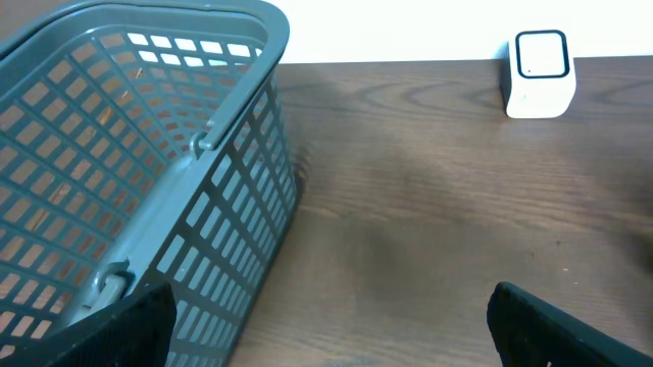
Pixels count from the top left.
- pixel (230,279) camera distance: 327 millimeters
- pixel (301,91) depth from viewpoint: 647 millimeters
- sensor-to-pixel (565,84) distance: 479 millimeters
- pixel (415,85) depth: 609 millimeters
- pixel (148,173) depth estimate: 518 millimeters
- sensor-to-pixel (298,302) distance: 432 millimeters
